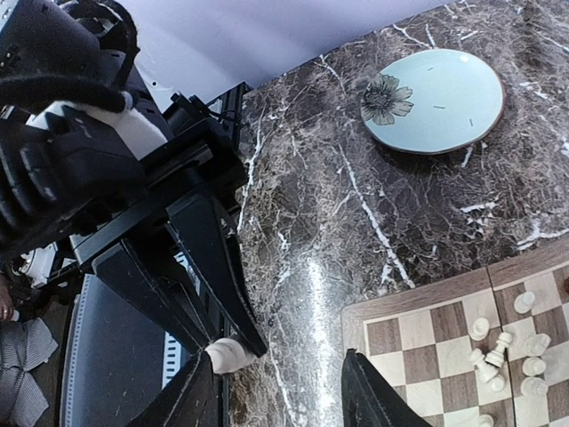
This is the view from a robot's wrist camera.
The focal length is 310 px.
[INFO] side shift to align with the white pawn at x=494, y=358: right: 165 mm
[INFO] gripper-frame in-plane end effector move to the pale-teal plate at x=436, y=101: right: 208 mm; up: 72 mm
[INFO] the chessboard at x=412, y=333 separation from fingertips: 188 mm
[INFO] the white pawn at x=494, y=358 along-axis distance ahead of gripper: 47 mm
[INFO] TCP advance needed to reach the pale-teal plate: 313 mm
